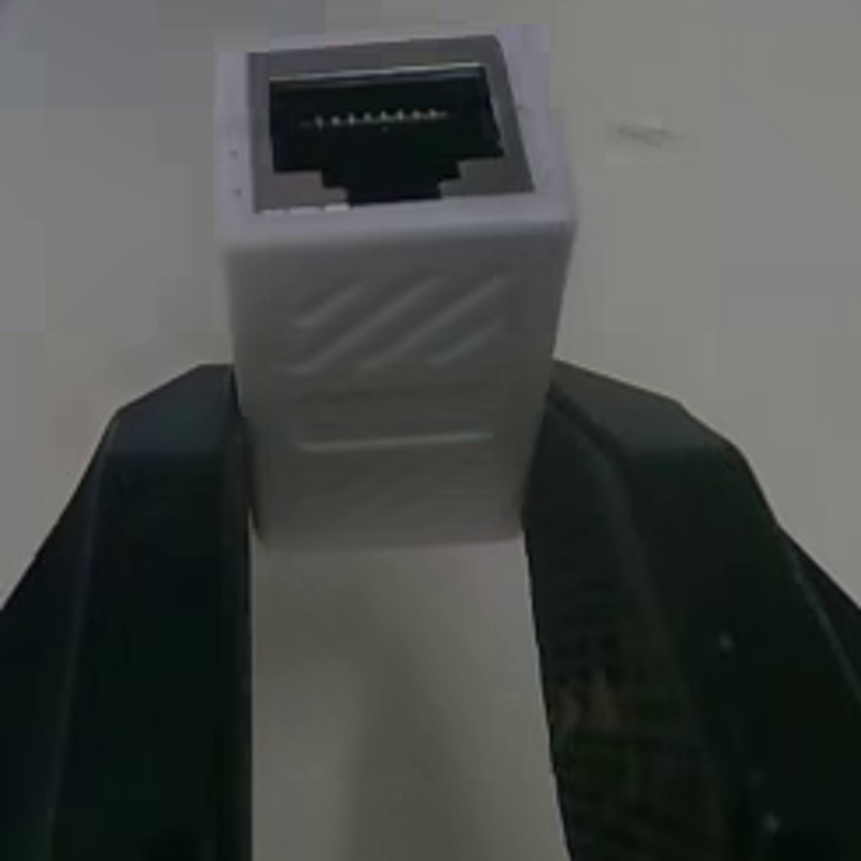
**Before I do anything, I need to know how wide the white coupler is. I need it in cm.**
2.0

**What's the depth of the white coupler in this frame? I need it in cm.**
8.2

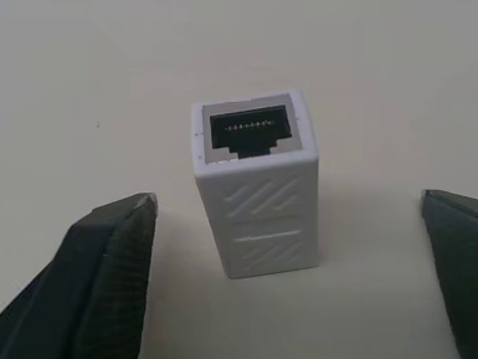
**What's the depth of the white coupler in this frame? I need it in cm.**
8.0

